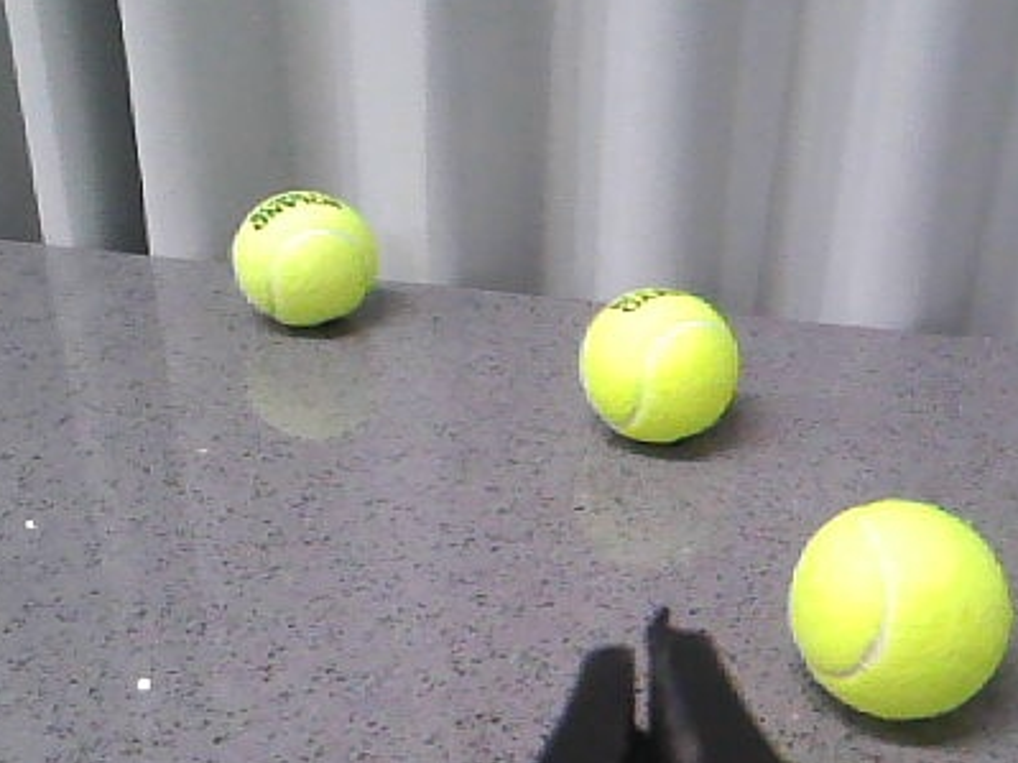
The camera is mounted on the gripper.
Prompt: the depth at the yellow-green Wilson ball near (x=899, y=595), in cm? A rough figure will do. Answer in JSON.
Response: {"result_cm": 37}

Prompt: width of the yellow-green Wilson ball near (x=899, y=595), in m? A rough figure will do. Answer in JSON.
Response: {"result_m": 0.07}

